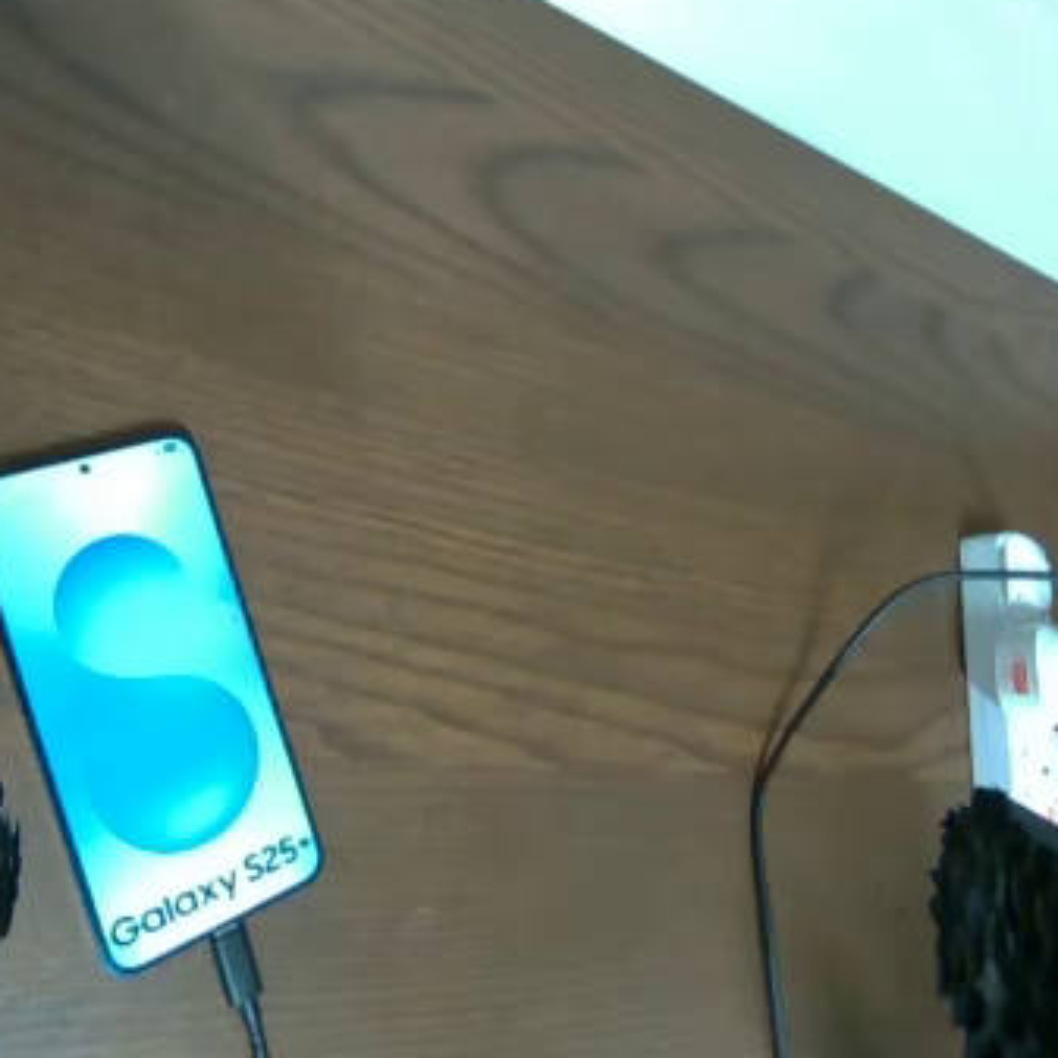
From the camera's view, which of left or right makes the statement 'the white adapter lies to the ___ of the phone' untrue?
left
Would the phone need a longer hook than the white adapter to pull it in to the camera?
no
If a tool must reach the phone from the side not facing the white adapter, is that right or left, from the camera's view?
left
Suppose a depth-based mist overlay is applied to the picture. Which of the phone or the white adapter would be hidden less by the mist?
the phone
